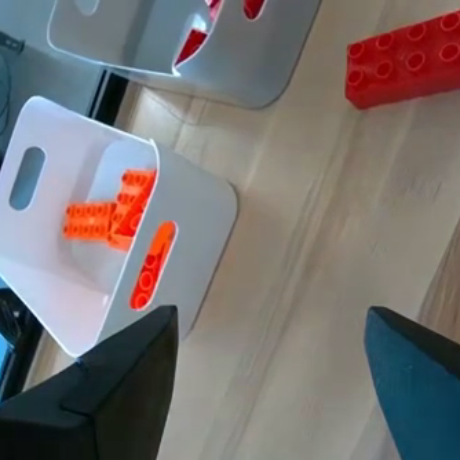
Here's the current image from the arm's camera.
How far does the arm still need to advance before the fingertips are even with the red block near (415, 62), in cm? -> about 14.4 cm
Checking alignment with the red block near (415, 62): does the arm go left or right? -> right
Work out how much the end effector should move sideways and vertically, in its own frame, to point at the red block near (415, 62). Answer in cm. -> 7.7 cm to the right and 6.9 cm up
